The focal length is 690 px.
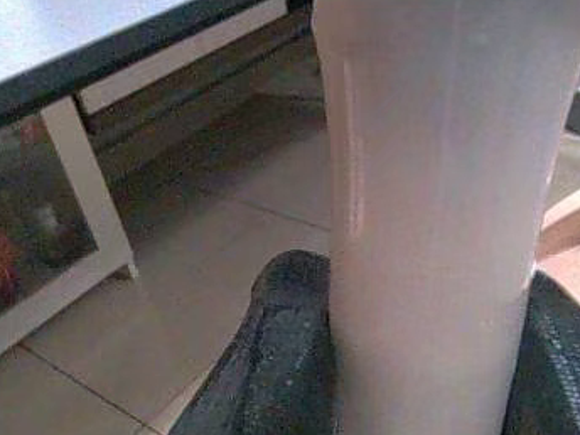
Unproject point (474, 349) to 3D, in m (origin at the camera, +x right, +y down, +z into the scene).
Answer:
(0.018, 0.013, 0.065)

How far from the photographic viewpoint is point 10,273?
1139 millimetres

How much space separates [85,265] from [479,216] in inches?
48.34

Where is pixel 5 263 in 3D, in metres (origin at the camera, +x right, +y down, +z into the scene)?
(-0.450, 0.075, 1.131)

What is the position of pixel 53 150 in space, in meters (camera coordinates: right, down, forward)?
(-0.376, -0.105, 1.131)

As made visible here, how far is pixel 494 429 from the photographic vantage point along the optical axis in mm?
72

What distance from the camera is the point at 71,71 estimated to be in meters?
0.403

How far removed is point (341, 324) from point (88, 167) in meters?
1.164

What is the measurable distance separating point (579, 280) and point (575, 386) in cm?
58.5

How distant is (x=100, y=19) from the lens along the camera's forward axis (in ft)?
1.435

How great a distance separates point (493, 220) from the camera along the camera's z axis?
59 mm

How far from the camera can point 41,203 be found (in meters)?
1.149

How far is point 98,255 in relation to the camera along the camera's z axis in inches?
48.96

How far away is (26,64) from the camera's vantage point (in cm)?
38.4

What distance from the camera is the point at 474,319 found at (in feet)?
0.208
